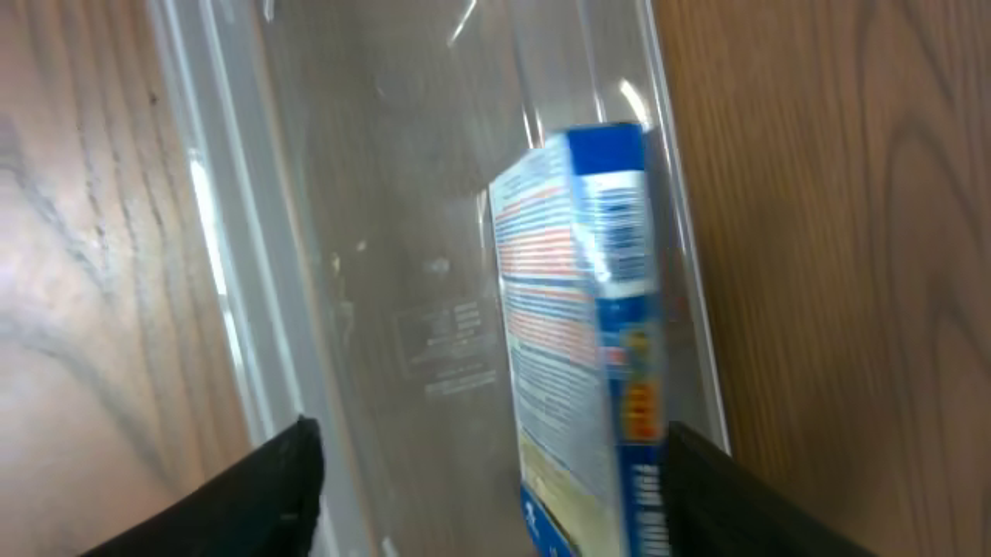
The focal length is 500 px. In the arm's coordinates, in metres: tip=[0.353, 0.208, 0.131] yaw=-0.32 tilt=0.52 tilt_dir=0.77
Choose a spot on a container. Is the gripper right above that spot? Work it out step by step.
Container: pixel (401, 232)
Where the gripper would land: (414, 360)
Offset right in the picture ≈ -0.007 m
Offset up in the picture ≈ 0.059 m
Picture right, in the arm's axes = (cos(yaw), sin(yaw)) = (cos(-0.32), sin(-0.32)) = (0.949, -0.315)
Picture up, in the arm's axes = (-sin(yaw), cos(yaw)) = (0.315, 0.949)
Move = offset right × picture right + offset up × picture up = -0.007 × (0.949, -0.315) + 0.059 × (0.315, 0.949) = (0.012, 0.058) m
Goal = tip + move = (0.353, 0.208) + (0.012, 0.058) = (0.365, 0.266) m
Distance to move = √(0.012² + 0.058²) = 0.059 m
Lined up (within 0.02 m)? 0.059 ≥ 0.02, so no
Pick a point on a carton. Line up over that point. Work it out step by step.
Carton: pixel (581, 310)
Where the gripper would land: (414, 360)
Offset right in the picture ≈ 0.034 m
Offset up in the picture ≈ 0.027 m
Picture right, in the arm's axes = (cos(yaw), sin(yaw)) = (cos(-0.32), sin(-0.32)) = (0.949, -0.315)
Picture up, in the arm's axes = (-sin(yaw), cos(yaw)) = (0.315, 0.949)
Move = offset right × picture right + offset up × picture up = 0.034 × (0.949, -0.315) + 0.027 × (0.315, 0.949) = (0.041, 0.015) m
Goal = tip + move = (0.353, 0.208) + (0.041, 0.015) = (0.394, 0.223) m
Distance to move = √(0.041² + 0.015²) = 0.044 m
Lined up already (within 0.02 m)? 0.044 ≥ 0.02, so no
